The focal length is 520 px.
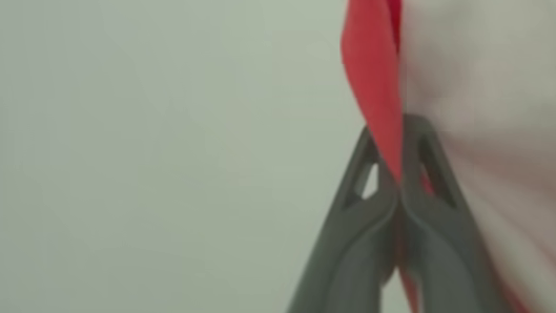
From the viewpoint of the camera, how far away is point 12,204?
1.484 feet

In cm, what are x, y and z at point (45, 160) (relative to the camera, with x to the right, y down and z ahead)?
(-17.3, 0.0, 44.6)

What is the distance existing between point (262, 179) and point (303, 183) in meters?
0.038

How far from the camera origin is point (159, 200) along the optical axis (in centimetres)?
47.5

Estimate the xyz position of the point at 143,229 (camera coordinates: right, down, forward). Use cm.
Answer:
(-10.7, 5.8, 48.1)

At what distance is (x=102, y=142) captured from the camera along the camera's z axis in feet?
1.478

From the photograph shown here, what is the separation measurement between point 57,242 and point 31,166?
0.065 m

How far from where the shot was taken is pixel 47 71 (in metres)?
0.425

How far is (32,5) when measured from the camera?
407 millimetres

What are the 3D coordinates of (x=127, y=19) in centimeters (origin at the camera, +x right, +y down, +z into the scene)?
(-11.5, -10.7, 42.2)

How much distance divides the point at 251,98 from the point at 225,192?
0.283 feet

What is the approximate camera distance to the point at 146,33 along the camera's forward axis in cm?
42.9

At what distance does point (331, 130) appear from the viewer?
19.17 inches

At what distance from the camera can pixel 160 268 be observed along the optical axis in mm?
494

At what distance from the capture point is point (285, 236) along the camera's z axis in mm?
511
